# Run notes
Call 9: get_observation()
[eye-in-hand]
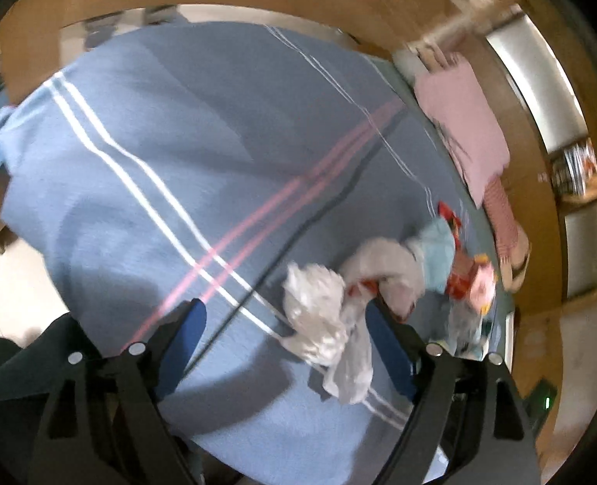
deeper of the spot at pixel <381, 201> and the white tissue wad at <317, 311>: The spot at pixel <381, 201>
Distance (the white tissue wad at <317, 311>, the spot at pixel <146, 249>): 0.106 meters
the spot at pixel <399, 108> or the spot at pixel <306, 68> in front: The spot at pixel <306, 68>
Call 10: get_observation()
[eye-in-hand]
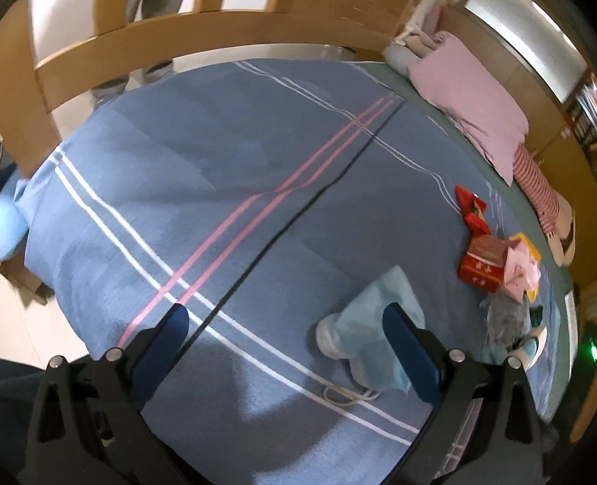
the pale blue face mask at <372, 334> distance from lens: 0.127 meters
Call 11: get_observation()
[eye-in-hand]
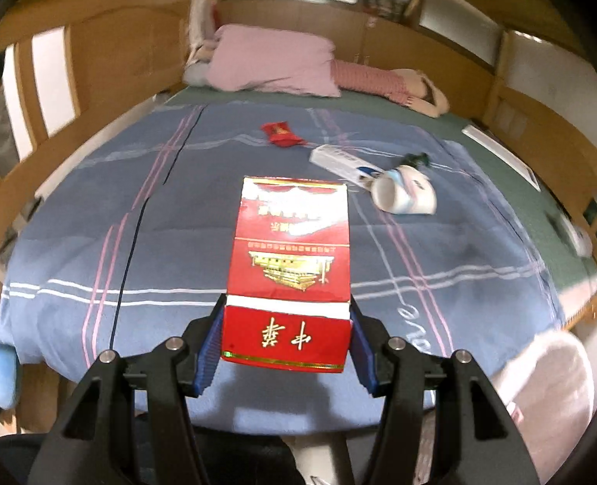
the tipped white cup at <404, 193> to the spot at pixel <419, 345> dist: 0.189 meters
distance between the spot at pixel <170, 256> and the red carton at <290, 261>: 0.173 meters
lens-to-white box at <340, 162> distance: 0.359 meters
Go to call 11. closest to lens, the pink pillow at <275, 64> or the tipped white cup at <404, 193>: The tipped white cup
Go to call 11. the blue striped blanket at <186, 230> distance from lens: 0.249 meters
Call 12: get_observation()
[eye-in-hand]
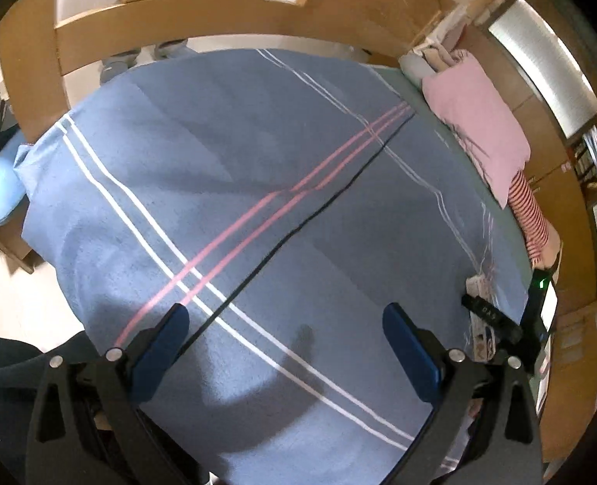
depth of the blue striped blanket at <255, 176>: 0.196 meters
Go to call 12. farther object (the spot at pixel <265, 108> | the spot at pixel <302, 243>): The spot at pixel <265, 108>
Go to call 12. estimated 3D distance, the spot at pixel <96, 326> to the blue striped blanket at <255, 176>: 0.172 meters
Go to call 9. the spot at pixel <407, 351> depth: 0.072 meters
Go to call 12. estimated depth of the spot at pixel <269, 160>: 0.209 meters
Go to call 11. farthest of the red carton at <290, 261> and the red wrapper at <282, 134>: The red wrapper
